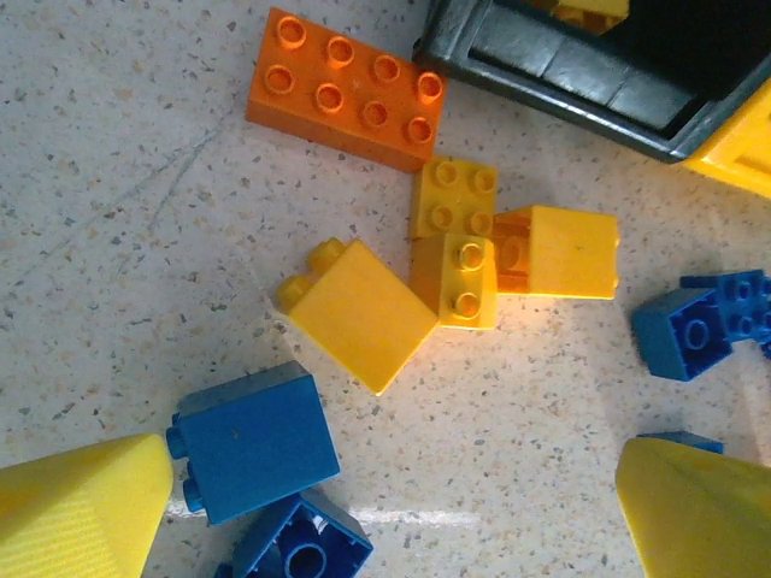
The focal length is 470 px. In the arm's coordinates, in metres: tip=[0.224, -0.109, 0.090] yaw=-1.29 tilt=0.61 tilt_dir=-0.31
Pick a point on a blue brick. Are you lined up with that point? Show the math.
Blue brick: at (304, 536)
Spot straight below the gripper: (332, 407)
Gap right in the picture: about -0.006 m
Gap up in the picture: about -0.044 m
Picture right, in the arm's axes = (cos(yaw), sin(yaw)) = (cos(-1.29), sin(-1.29)) = (0.277, -0.961)
Picture up, in the arm's axes = (-sin(yaw), cos(yaw)) = (0.961, 0.277)
Move = gap right * picture right + gap up * picture up = -0.006 * (0.277, -0.961) + (-0.044) * (0.961, 0.277) = (-0.044, -0.006) m
New position = tip + move = (0.224, -0.109) + (-0.044, -0.006) = (0.180, -0.115) m
Length of the move = sqrt((-0.044)^2 + (-0.006)^2) = 0.044 m
Lined up (within 0.02 m)? 0.044 >= 0.02, so no
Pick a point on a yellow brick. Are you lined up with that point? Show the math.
Yellow brick: at (359, 312)
Spot straight below the gripper: (332, 407)
Gap right in the picture: about 0.008 m
Gap up in the picture: about 0.028 m
Picture right, in the arm's axes = (cos(yaw), sin(yaw)) = (cos(-1.29), sin(-1.29)) = (0.277, -0.961)
Picture up, in the arm's axes = (-sin(yaw), cos(yaw)) = (0.961, 0.277)
Move = gap right * picture right + gap up * picture up = 0.008 * (0.277, -0.961) + 0.028 * (0.961, 0.277) = (0.029, 0.000) m
New position = tip + move = (0.224, -0.109) + (0.029, 0.000) = (0.253, -0.109) m
Length of the move = sqrt(0.029^2 + 0.000^2) = 0.029 m
Lined up (within 0.02 m)? 0.029 >= 0.02, so no
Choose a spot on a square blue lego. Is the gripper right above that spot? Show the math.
Square blue lego: at (253, 432)
Spot straight below the gripper: (332, 407)
Gap right in the picture: about -0.023 m
Gap up in the picture: about -0.006 m
Picture right, in the arm's axes = (cos(yaw), sin(yaw)) = (cos(-1.29), sin(-1.29)) = (0.277, -0.961)
Picture up, in the arm's axes = (-sin(yaw), cos(yaw)) = (0.961, 0.277)
Move = gap right * picture right + gap up * picture up = -0.023 * (0.277, -0.961) + (-0.006) * (0.961, 0.277) = (-0.012, 0.020) m
New position = tip + move = (0.224, -0.109) + (-0.012, 0.020) = (0.212, -0.089) m
Length of the move = sqrt((-0.012)^2 + 0.020^2) = 0.023 m
Lined up (within 0.02 m)? 0.023 >= 0.02, so no
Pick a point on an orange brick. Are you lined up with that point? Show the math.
Orange brick: at (328, 89)
Spot straight below the gripper: (332, 407)
Gap right in the picture: about 0.000 m
Gap up in the picture: about 0.099 m
Picture right, in the arm's axes = (cos(yaw), sin(yaw)) = (cos(-1.29), sin(-1.29)) = (0.277, -0.961)
Picture up, in the arm's axes = (-sin(yaw), cos(yaw)) = (0.961, 0.277)
Move = gap right * picture right + gap up * picture up = 0.000 * (0.277, -0.961) + 0.099 * (0.961, 0.277) = (0.095, 0.027) m
New position = tip + move = (0.224, -0.109) + (0.095, 0.027) = (0.319, -0.082) m
Length of the move = sqrt(0.095^2 + 0.027^2) = 0.099 m
Lined up (within 0.02 m)? 0.099 >= 0.02, so no
